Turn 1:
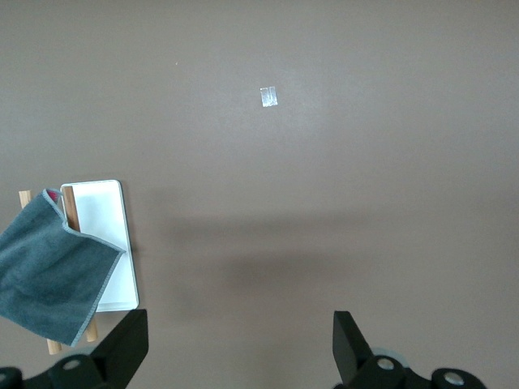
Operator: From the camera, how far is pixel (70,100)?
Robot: 53.7 centimeters.
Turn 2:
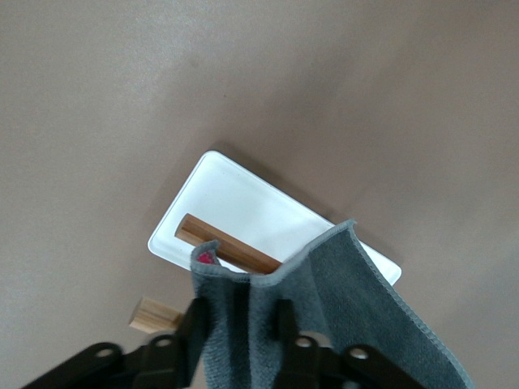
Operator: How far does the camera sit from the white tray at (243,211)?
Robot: 28.1 centimeters.
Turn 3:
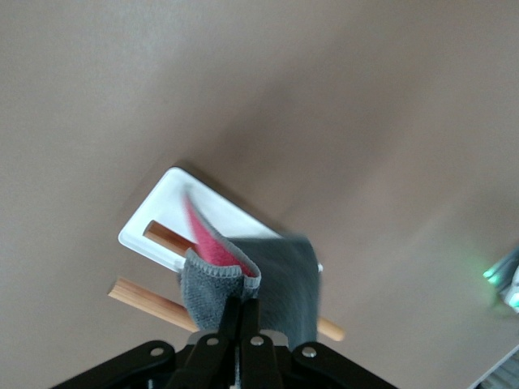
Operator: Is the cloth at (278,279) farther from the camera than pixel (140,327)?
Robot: No.
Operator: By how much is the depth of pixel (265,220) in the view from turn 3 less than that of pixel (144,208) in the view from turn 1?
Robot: 17.3 centimeters.
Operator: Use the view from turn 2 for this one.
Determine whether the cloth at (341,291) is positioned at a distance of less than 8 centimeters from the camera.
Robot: No.
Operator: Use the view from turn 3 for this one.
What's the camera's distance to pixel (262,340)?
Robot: 11.9 centimeters.
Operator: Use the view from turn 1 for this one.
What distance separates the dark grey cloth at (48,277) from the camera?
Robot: 43.3 centimeters.
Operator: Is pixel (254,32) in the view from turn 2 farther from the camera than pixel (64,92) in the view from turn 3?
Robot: No.
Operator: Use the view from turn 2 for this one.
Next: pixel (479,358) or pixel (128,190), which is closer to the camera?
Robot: Pixel (128,190).
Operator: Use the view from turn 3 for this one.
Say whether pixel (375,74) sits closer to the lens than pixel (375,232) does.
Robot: Yes.
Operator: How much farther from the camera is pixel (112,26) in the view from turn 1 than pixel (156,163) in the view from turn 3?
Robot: 18.9 centimeters.
